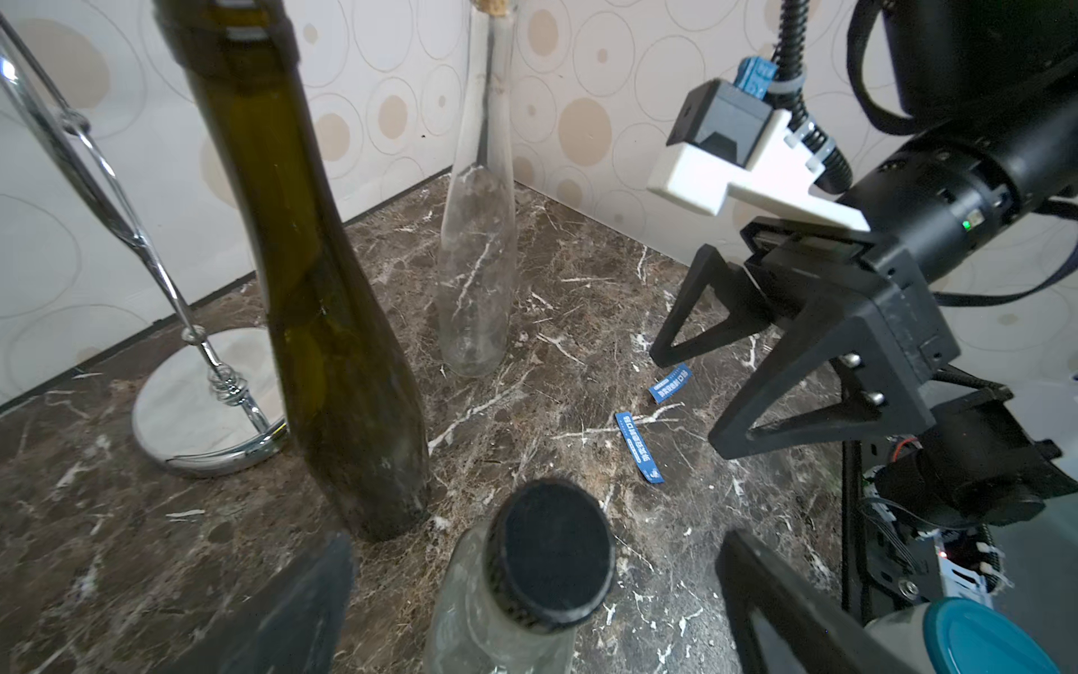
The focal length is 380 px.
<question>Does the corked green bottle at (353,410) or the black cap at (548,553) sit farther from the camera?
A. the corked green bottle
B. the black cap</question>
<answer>A. the corked green bottle</answer>
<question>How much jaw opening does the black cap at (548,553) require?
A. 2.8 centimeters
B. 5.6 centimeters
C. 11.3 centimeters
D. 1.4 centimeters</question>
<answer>A. 2.8 centimeters</answer>
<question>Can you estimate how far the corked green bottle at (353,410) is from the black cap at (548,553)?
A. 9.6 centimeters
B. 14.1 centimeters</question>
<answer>B. 14.1 centimeters</answer>
